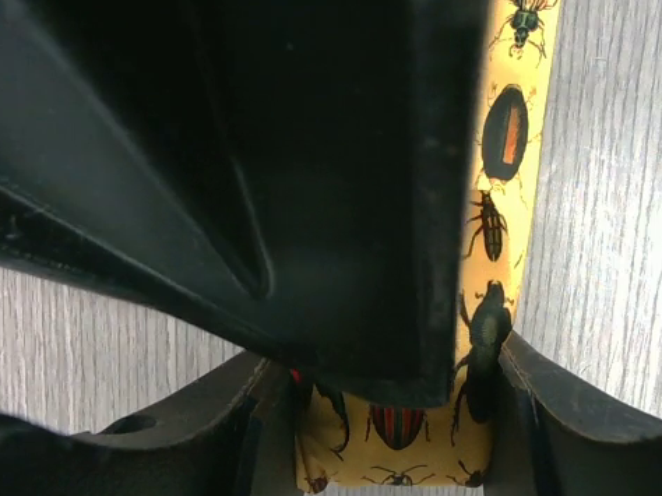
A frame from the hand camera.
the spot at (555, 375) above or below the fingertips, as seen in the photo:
below
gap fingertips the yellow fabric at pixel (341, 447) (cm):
4.3
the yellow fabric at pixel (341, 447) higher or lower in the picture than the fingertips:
lower
